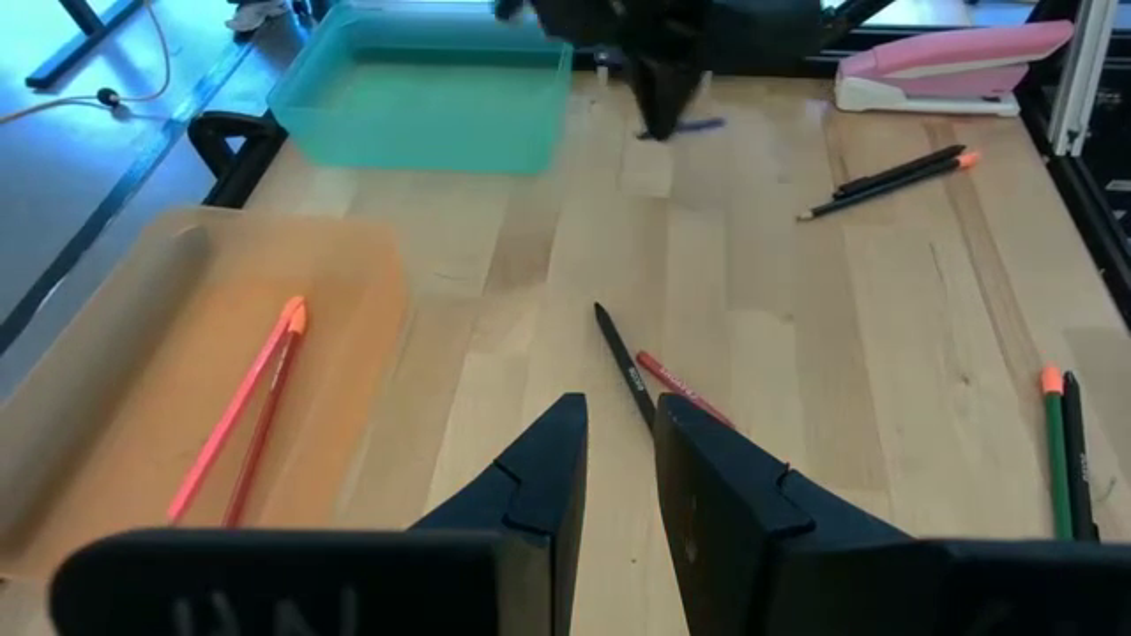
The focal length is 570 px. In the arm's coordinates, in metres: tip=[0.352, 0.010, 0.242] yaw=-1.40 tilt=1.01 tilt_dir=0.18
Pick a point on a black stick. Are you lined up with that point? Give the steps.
Black stick: pixel (622, 368)
Going straight down, the gripper lands: below the image
Error right in the image ≈ 0.019 m
Error up in the image ≈ 0.169 m
Image right, in the arm's axes = (cos(yaw), sin(yaw)) = (cos(-1.40), sin(-1.40)) = (0.170, -0.985)
Image up, in the arm's axes = (-sin(yaw), cos(yaw)) = (0.985, 0.170)
Move = error right · image right + error up · image up = 0.019 · (0.170, -0.985) + 0.169 · (0.985, 0.170) = (0.170, 0.010) m
Goal = tip + move = (0.352, 0.010) + (0.170, 0.010) = (0.522, 0.020) m
Length of the move = √(0.170² + 0.010²) = 0.170 m
Lined up (within 0.02 m)? 0.170 ≥ 0.02, so no
